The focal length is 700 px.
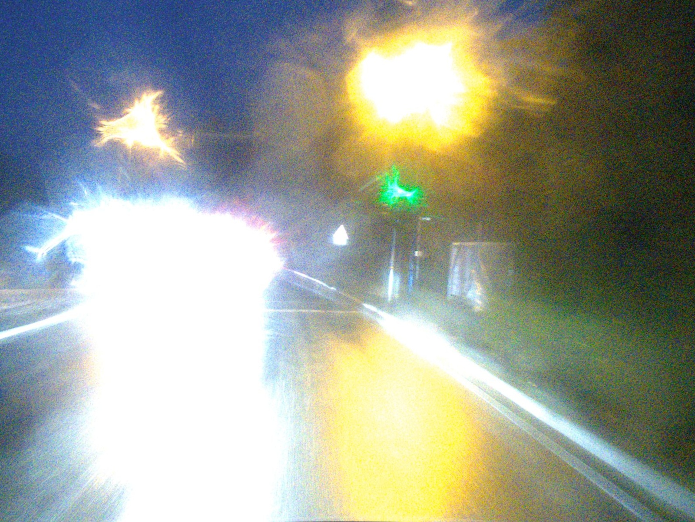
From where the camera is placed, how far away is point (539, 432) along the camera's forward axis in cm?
630

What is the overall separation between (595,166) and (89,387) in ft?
20.4

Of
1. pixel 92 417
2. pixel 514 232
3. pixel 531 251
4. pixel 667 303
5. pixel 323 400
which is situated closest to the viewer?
pixel 92 417

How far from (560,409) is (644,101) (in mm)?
3029

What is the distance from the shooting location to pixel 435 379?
28.8 ft

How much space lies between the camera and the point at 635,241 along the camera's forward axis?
8.05m

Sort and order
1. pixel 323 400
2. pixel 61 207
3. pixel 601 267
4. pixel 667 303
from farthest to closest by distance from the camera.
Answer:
1. pixel 61 207
2. pixel 601 267
3. pixel 323 400
4. pixel 667 303

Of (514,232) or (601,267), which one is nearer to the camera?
(601,267)

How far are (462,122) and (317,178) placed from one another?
906 centimetres

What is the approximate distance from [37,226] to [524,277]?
20.9 meters

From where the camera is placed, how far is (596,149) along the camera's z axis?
722 centimetres

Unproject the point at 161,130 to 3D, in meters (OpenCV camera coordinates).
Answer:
(-6.82, -4.56, 25.68)

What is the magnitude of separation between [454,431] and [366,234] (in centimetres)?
3480

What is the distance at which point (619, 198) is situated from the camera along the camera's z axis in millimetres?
7202

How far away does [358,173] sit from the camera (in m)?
40.7

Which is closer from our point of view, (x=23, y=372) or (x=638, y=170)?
(x=638, y=170)

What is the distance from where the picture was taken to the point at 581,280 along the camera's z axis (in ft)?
31.3

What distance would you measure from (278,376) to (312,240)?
3217 centimetres

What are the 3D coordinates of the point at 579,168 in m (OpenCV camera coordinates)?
(2.99, -1.14, 9.08)

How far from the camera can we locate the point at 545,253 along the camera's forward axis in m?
11.8

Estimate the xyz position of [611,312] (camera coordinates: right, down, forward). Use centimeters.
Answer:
(308, 57, 822)

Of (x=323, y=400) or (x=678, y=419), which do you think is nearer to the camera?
(x=678, y=419)

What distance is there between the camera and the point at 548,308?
10379 mm
